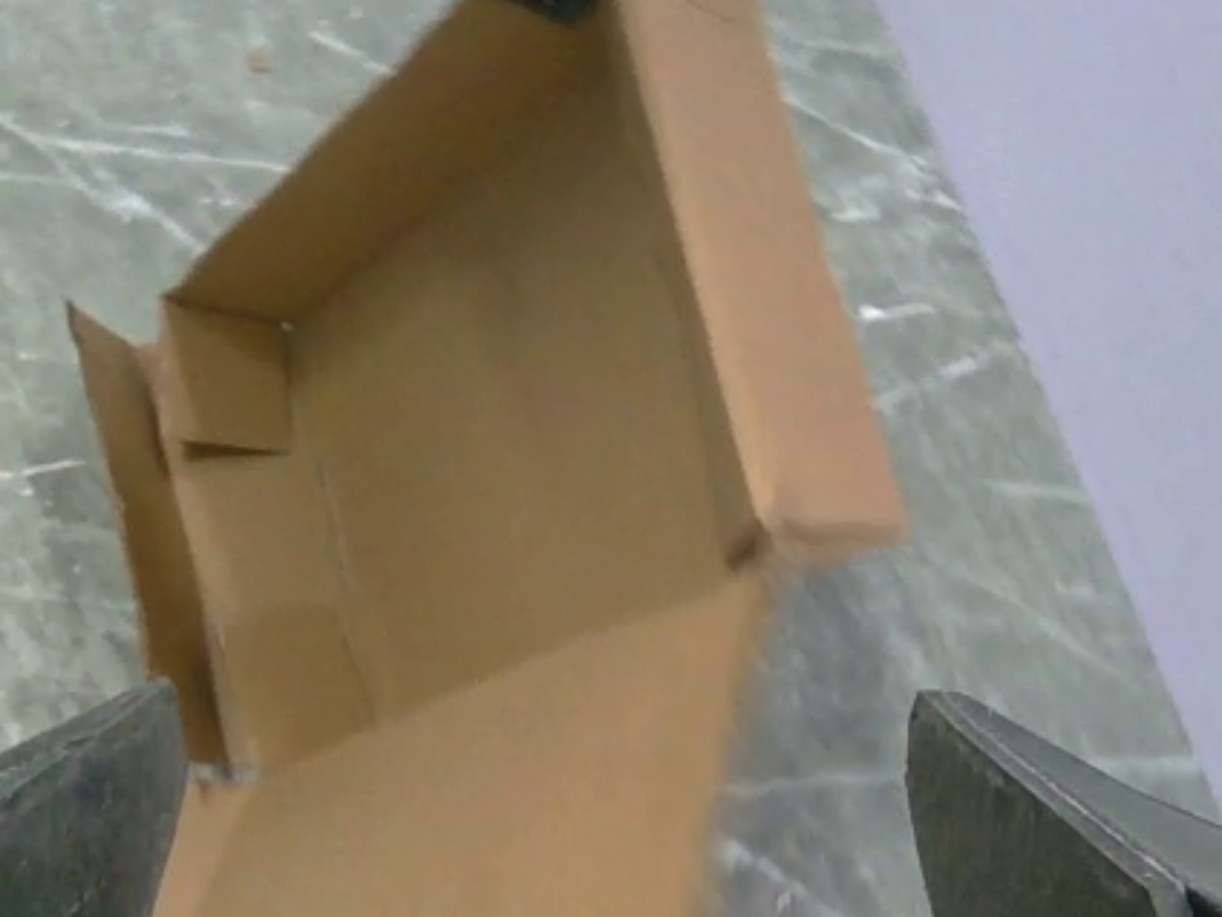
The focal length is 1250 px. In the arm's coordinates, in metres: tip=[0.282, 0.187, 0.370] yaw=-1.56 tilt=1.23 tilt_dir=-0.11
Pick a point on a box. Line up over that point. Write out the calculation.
Box: pixel (491, 428)
Going straight down, the gripper lands at: (302, 888)
Error right in the picture: about 0.056 m
Error up in the picture: about 0.163 m
Picture right, in the arm's axes = (cos(yaw), sin(yaw)) = (cos(-1.56), sin(-1.56)) = (0.011, -1.000)
Picture up, in the arm's axes = (-sin(yaw), cos(yaw)) = (1.000, 0.011)
Move = error right * picture right + error up * picture up = 0.056 * (0.011, -1.000) + 0.163 * (1.000, 0.011) = (0.164, -0.054) m
New position = tip + move = (0.282, 0.187) + (0.164, -0.054) = (0.446, 0.133) m
Length of the move = sqrt(0.164^2 + (-0.054)^2) = 0.173 m
Already lined up (within 0.02 m)? 0.173 >= 0.02, so no
